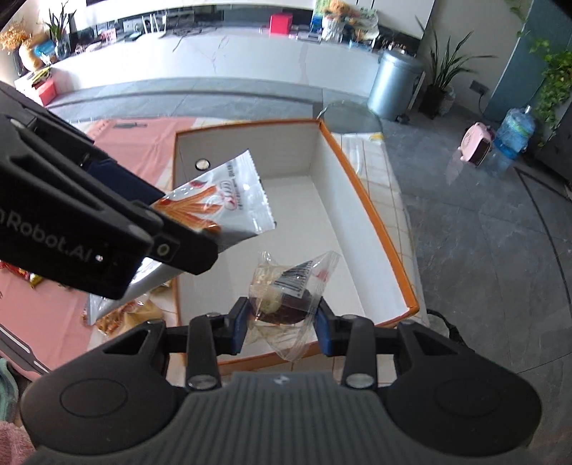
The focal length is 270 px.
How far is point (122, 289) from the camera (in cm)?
6.7
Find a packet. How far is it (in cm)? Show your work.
Pixel: (285, 296)
Opposite edges: (251, 284), (316, 308)
Span in pixels = √((316 - 251)² + (308 - 284)²) = 69 px
Physical span ≈ 3.5 cm
Depth = focal length · physical span / span in pixels = 270 · 3.5 / 69 = 13.7 cm
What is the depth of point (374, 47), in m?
1.293
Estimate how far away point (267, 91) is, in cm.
139.1
